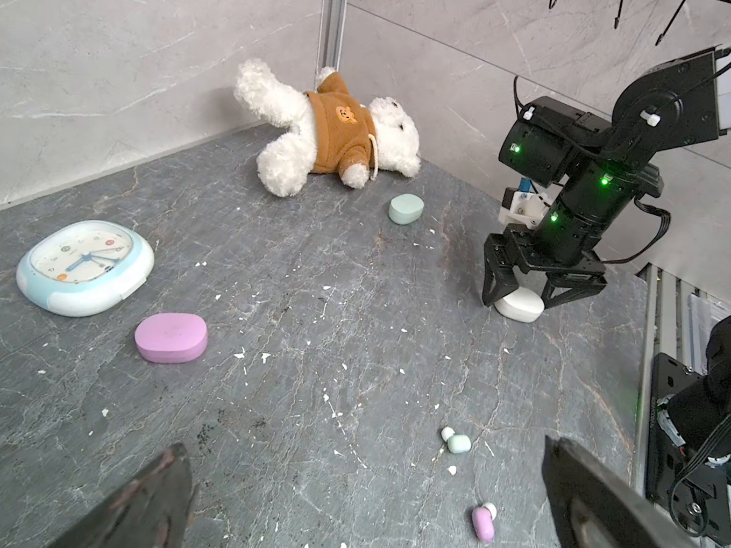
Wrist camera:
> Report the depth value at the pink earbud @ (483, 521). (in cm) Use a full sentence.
The pink earbud @ (483, 521) appears at a camera distance of 29.6 cm.
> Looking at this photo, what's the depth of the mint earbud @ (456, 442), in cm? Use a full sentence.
Looking through the camera, the mint earbud @ (456, 442) is about 33.6 cm away.
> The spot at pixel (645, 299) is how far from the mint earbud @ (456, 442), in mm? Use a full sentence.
The direct distance between the mint earbud @ (456, 442) and the spot at pixel (645, 299) works out to 427 mm.
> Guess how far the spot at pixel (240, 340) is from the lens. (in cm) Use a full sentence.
The estimated depth of the spot at pixel (240, 340) from the camera is 37.6 cm.
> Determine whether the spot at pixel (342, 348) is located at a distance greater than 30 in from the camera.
no
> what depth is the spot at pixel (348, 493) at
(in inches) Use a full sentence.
In camera coordinates, the spot at pixel (348, 493) has a depth of 11.9 in.
